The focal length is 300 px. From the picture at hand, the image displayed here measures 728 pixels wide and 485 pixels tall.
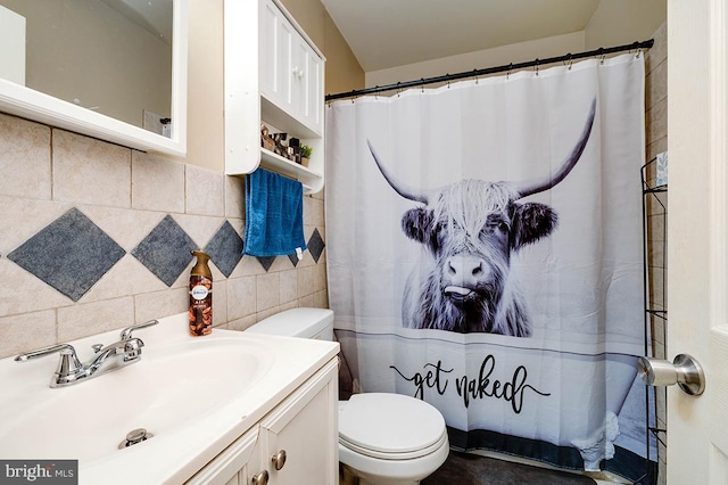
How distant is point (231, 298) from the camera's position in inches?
42.3

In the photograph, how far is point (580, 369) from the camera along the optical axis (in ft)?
4.47

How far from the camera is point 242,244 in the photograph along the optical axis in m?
1.14

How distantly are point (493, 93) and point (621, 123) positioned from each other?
560 millimetres

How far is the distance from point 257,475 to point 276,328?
23.2 inches

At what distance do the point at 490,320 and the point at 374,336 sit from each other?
0.61 meters

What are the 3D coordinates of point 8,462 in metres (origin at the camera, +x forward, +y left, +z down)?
(0.44, 0.52, 0.32)

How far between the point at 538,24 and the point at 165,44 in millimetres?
2203

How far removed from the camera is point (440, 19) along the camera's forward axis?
189cm

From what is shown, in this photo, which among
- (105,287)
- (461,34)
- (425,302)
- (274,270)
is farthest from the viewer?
(461,34)

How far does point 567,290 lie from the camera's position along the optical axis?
136cm

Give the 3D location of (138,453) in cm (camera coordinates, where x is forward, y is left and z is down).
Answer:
(40, 30, 28)

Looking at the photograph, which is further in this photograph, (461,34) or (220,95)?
(461,34)

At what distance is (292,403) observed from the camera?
63cm

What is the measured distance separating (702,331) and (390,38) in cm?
227

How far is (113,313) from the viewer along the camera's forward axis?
736 mm

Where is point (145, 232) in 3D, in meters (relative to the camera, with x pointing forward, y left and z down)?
(0.81, 0.59, -0.03)

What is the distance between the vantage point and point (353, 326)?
5.63ft

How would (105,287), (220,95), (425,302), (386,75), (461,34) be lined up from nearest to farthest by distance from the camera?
(105,287) → (220,95) → (425,302) → (461,34) → (386,75)

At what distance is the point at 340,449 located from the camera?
1.07 meters

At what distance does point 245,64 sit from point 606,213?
1615 mm

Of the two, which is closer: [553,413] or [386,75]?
[553,413]
